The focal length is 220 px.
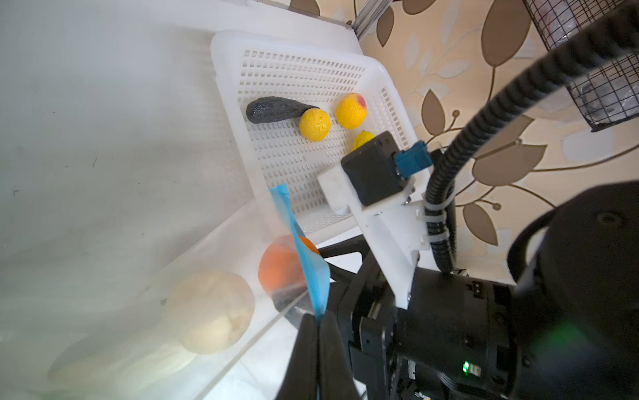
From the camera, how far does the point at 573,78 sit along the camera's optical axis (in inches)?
2.31

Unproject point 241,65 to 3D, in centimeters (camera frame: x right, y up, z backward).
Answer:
(-10.7, 17.5, -30.8)

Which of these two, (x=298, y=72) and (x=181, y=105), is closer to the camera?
(x=181, y=105)

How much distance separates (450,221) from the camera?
13.2 centimetres

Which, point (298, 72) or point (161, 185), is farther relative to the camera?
point (298, 72)

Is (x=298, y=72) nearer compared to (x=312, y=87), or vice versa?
(x=298, y=72)

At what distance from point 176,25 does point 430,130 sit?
23.26 inches

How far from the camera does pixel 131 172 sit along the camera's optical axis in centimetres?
26.8

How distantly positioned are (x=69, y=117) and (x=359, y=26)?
2.263ft

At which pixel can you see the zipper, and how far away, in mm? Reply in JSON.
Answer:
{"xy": [313, 277], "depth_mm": 97}

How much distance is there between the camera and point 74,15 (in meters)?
0.282

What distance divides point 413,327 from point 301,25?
60.4cm

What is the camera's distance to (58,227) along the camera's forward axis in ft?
0.733

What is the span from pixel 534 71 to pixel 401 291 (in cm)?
10.8

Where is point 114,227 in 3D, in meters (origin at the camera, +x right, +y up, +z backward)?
(-0.226, -0.028, -0.246)

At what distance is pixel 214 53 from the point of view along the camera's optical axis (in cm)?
25.3

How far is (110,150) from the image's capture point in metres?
0.263

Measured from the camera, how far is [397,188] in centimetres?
11.6
